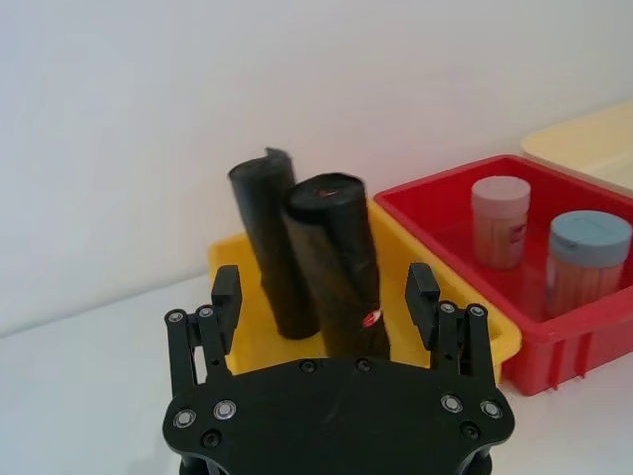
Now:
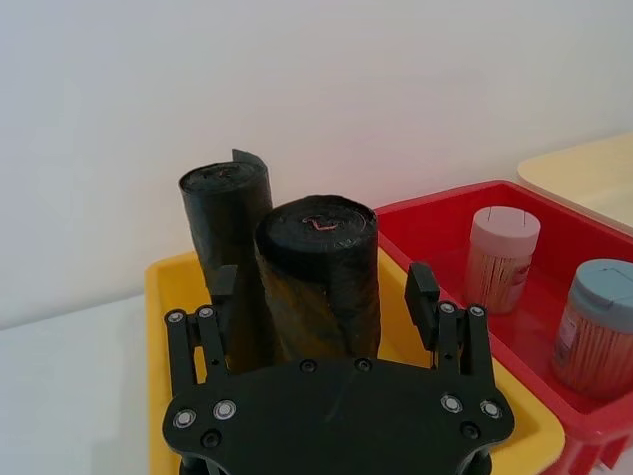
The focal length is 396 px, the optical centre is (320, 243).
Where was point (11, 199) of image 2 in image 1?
[104, 203]
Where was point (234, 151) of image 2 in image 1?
[267, 149]
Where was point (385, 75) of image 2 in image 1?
[393, 72]
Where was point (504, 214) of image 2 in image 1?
[500, 182]
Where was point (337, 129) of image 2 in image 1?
[355, 123]
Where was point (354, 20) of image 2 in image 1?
[361, 30]
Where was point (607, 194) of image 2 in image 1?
[621, 158]
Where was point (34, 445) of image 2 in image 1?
[138, 381]
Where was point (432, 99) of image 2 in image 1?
[438, 88]
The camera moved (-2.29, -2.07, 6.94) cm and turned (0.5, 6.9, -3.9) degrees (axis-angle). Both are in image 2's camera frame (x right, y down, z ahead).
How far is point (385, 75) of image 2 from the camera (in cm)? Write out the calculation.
In image 1: (393, 72)
Lens distortion: small
Corrected for the turn = (393, 72) rotated by (-0.5, -6.9, 3.9) degrees = (355, 82)
Parallax in x = 355 - 385 = -30 px
Pixels from centre = 355 - 320 = 35 px
Depth = (focal length * move right - pixels from centre * move ahead) / parallax = (396 * (-2.29) - 35 * 6.94) / (-30) = (-906.84 - 242.9) / (-30) = -1149.74 / (-30) = 38.3 cm
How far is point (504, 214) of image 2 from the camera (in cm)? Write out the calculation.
In image 1: (500, 182)
Lens distortion: small
Corrected for the turn = (500, 182) rotated by (-0.5, -6.9, 3.9) degrees = (448, 198)
Parallax in x = 448 - 504 = -56 px
Pixels from centre = 448 - 320 = 128 px
Depth = (focal length * move right - pixels from centre * move ahead) / parallax = (396 * (-2.29) - 128 * 6.94) / (-56) = (-906.84 - 888.32) / (-56) = -1795.16 / (-56) = 32.1 cm
